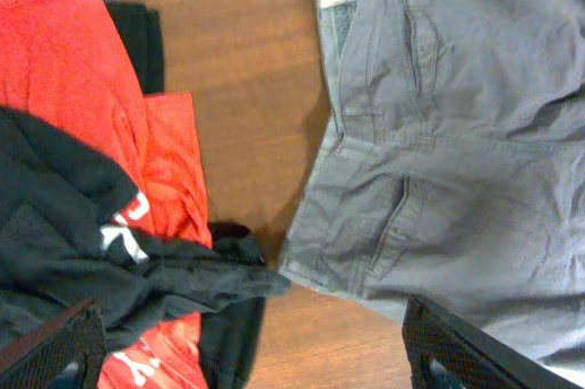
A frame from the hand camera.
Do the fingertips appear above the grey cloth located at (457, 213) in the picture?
no
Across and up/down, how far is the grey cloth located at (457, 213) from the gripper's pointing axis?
23.5 cm right; 14.5 cm down
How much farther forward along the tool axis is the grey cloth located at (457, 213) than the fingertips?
30.1 cm
